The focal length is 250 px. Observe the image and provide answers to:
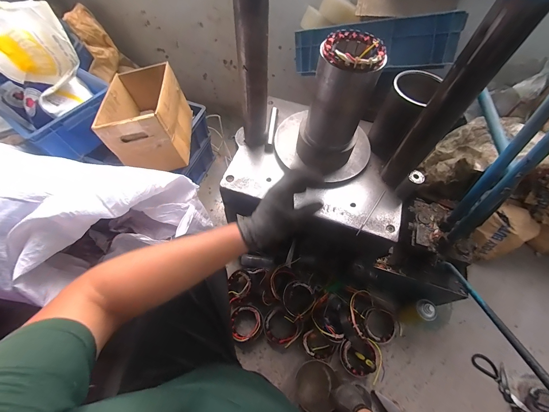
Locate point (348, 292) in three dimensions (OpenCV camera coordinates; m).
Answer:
(0.270, 0.314, 0.922)

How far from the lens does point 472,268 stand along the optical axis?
42.25 inches

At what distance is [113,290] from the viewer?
0.350m

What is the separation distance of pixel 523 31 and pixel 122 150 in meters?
0.886

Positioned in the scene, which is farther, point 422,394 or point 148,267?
point 422,394

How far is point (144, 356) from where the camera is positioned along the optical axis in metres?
0.506

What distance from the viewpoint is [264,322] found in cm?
86.3

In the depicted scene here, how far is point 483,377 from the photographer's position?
0.846m

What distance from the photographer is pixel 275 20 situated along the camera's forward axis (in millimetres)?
988

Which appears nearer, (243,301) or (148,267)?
(148,267)

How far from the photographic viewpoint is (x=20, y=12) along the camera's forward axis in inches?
26.34

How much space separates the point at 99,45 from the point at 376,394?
1637mm

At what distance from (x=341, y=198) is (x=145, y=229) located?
56.3 centimetres

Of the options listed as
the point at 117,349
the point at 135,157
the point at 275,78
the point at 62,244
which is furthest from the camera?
the point at 275,78

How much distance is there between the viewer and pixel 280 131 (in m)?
0.721

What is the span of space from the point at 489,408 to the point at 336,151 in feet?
3.145

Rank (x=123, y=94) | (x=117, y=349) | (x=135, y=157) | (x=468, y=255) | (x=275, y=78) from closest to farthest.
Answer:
(x=117, y=349) < (x=468, y=255) < (x=135, y=157) < (x=123, y=94) < (x=275, y=78)

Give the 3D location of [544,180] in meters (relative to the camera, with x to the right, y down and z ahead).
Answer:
(0.912, -0.087, 0.855)

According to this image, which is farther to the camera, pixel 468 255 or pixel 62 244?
pixel 468 255

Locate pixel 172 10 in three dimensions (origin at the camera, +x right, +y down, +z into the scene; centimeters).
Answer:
(-44.2, -85.2, 110.1)

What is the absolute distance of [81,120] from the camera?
80.0cm

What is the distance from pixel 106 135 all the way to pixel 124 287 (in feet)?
1.729

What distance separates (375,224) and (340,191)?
0.118m
